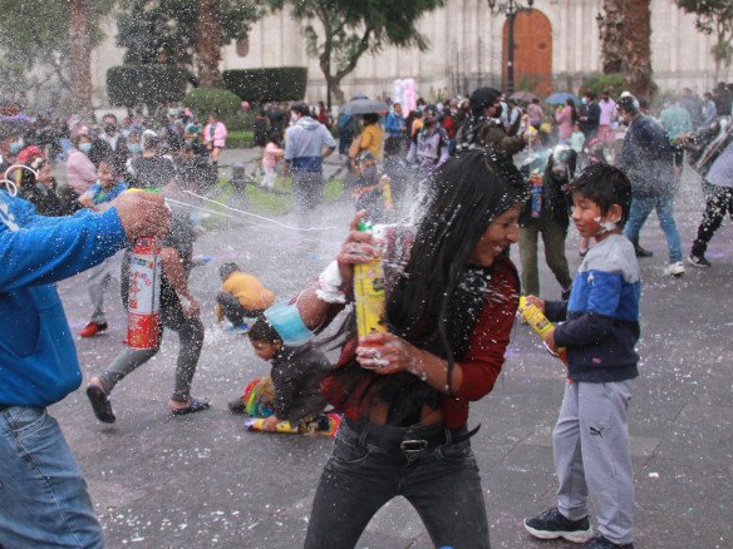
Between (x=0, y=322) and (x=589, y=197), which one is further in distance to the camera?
(x=589, y=197)

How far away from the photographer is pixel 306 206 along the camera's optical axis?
13414mm

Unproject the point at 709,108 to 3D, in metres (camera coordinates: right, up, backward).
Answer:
(7.10, 3.47, -22.48)

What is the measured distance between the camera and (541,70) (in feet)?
166

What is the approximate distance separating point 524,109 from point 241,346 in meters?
11.6

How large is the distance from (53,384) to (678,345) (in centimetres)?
588

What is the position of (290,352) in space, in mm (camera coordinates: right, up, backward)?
(-199, -205, -2734)

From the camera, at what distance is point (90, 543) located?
251 centimetres

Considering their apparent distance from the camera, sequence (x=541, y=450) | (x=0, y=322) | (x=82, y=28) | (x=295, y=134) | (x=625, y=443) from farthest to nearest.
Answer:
(x=82, y=28) → (x=295, y=134) → (x=541, y=450) → (x=625, y=443) → (x=0, y=322)

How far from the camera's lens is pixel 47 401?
8.21 feet

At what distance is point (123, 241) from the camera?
2285 millimetres

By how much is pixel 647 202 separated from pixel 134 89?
35236mm

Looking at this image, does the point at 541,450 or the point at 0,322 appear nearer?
the point at 0,322

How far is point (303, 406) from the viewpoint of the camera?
278 centimetres

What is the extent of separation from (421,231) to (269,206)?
12.8 meters

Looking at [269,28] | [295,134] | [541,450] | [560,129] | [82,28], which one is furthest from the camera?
[269,28]

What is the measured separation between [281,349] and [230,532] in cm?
184

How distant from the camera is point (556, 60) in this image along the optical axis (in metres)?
50.9

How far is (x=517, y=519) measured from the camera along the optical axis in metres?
4.48

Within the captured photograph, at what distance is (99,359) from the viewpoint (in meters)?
7.57

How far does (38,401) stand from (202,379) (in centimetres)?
458

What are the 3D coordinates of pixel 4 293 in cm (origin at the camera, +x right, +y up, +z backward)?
(-85, -5, -240)

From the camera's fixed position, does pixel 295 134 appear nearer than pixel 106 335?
No
